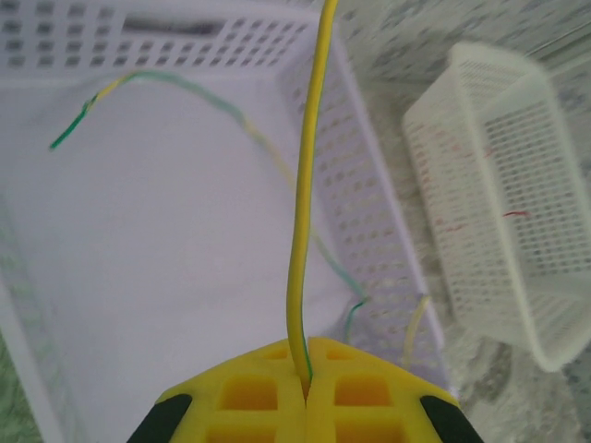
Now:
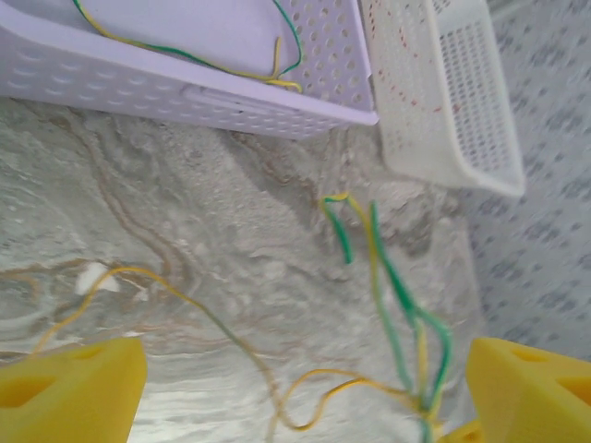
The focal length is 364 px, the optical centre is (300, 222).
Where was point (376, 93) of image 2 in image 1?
[438, 248]
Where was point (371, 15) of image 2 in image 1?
[422, 163]
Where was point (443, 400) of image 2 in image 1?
out of view
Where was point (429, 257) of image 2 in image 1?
[512, 384]
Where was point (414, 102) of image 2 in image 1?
[483, 282]
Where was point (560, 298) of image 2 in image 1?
out of view
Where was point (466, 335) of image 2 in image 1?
[559, 439]
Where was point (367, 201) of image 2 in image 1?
hidden
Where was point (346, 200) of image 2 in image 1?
hidden
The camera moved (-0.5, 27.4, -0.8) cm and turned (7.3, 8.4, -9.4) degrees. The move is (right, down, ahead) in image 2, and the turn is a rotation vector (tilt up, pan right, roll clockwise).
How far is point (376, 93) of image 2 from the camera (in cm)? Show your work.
Same point in image 1: (438, 248)
Lens distortion: small
With the camera's turn undone = (438, 248) rotated by (-7.3, -8.4, 9.4) degrees = (372, 311)
Disparity in y = 311 − 93 = 218 px
Pixels from centre = 311 − 222 = 89 px
Depth = (focal length × move down − pixels from centre × move ahead) ÷ disparity = (364 × 27.4 − 89 × (-0.8)) ÷ 218 = (9973.6 − (-71.2)) ÷ 218 = 10044.8 ÷ 218 = 46.1 cm
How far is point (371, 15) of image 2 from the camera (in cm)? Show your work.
Same point in image 1: (422, 163)
Lens distortion: small
With the camera's turn undone = (422, 163) rotated by (-7.3, -8.4, 9.4) degrees = (368, 227)
Disparity in y = 227 − 15 = 212 px
Pixels from centre = 227 − 222 = 5 px
Depth = (focal length × move down − pixels from centre × move ahead) ÷ disparity = (364 × 27.4 − 5 × (-0.8)) ÷ 212 = (9973.6 − (-4)) ÷ 212 = 9977.6 ÷ 212 = 47.1 cm
